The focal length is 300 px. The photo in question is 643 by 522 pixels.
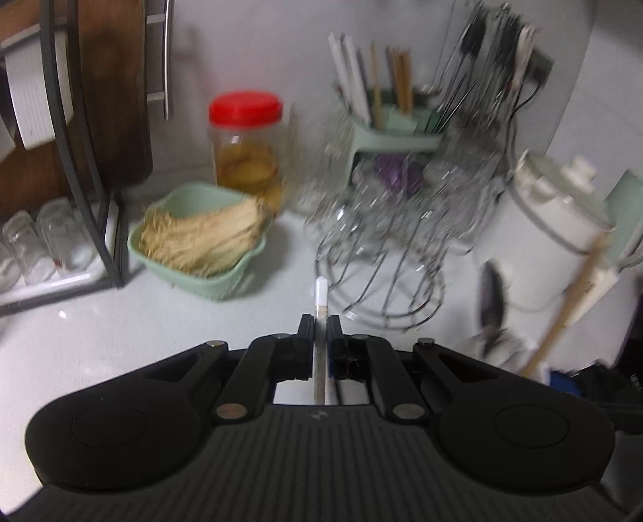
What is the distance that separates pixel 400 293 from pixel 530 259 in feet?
0.584

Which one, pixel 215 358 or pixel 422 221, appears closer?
pixel 215 358

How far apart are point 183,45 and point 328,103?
0.204 metres

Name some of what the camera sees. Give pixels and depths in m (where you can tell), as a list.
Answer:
- table [121,333]: 0.261 m
- white chopstick [320,295]

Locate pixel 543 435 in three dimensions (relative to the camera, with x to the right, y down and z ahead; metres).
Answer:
(0.047, 0.038, 0.041)

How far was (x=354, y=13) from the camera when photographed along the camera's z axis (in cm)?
32.5

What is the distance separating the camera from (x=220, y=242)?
11.07 inches

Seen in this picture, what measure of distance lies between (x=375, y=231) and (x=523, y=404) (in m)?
0.292

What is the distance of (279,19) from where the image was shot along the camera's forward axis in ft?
0.991

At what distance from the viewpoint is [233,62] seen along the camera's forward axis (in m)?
0.325

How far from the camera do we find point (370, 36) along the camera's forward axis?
36.0 cm

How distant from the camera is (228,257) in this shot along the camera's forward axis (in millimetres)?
286

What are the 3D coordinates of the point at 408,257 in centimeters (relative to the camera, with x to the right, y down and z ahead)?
(11.9, 0.6, 39.6)

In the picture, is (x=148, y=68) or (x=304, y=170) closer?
(x=148, y=68)

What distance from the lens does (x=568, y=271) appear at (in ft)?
0.961

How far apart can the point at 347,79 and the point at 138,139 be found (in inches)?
10.11

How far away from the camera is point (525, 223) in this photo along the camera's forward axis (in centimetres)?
30.9

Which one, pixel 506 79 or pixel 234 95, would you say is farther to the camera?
pixel 506 79
